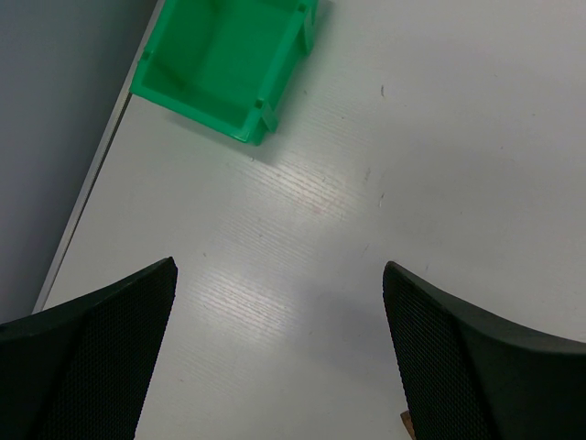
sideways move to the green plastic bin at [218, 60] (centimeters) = left 8
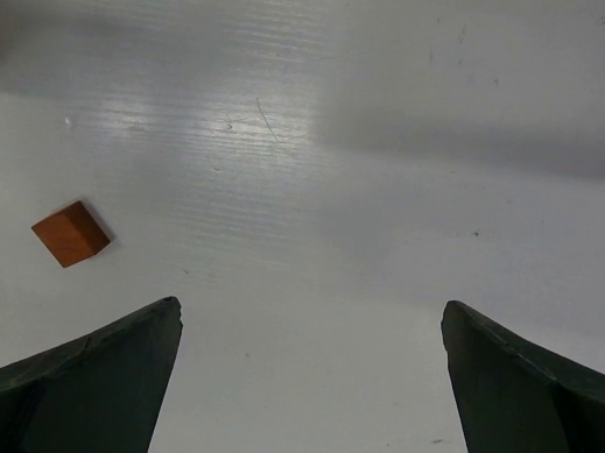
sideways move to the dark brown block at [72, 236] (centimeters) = left 14
